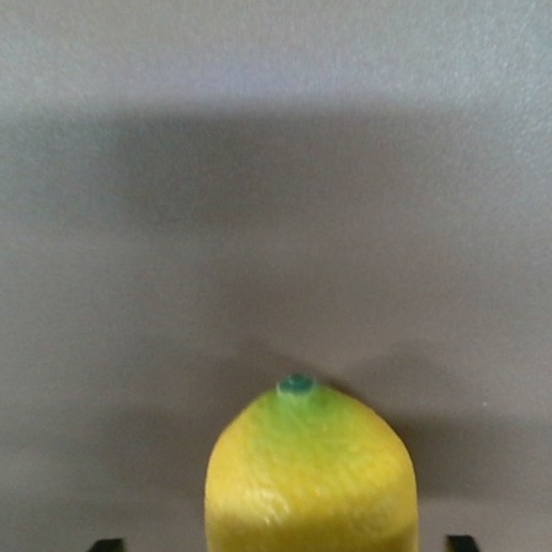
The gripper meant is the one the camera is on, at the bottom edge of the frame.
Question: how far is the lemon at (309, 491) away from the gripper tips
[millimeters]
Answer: Around 40 millimeters, I'd say.

